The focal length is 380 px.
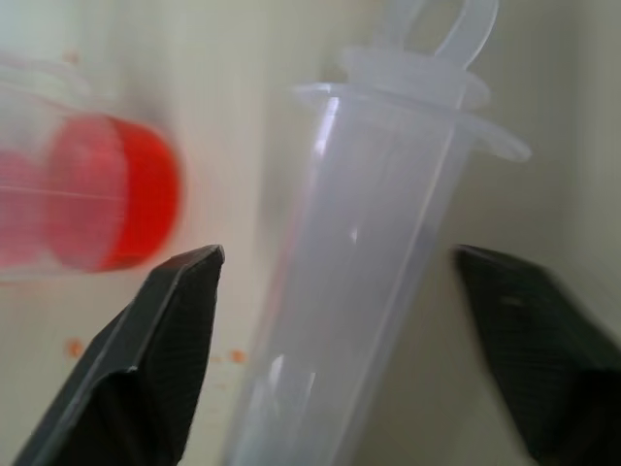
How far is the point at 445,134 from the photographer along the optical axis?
0.292 feet

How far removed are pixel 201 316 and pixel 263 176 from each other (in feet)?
0.199

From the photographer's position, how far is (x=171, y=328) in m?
0.065

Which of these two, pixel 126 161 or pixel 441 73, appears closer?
pixel 441 73

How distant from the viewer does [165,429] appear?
6.4 cm

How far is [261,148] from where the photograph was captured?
0.130 m

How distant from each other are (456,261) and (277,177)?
6.2 cm

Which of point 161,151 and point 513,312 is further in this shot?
point 161,151

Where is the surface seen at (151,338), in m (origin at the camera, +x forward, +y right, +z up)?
(0.060, -0.024, -0.017)

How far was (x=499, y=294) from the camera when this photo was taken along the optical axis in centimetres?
7.7

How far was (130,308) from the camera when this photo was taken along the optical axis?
66 millimetres

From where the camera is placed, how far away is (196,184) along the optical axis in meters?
0.149

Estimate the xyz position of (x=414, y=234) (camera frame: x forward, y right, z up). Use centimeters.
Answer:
(9.3, 2.6, 0.0)

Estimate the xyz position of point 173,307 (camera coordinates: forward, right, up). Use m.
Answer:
(0.066, -0.023, -0.013)

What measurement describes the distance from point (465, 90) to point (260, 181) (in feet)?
0.224

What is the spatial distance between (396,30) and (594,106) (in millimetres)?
50

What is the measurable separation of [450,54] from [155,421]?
0.097 meters

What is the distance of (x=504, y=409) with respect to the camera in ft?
0.247

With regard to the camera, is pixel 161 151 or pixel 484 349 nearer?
pixel 484 349

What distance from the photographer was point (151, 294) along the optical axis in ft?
0.226

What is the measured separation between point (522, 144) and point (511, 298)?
0.125 ft
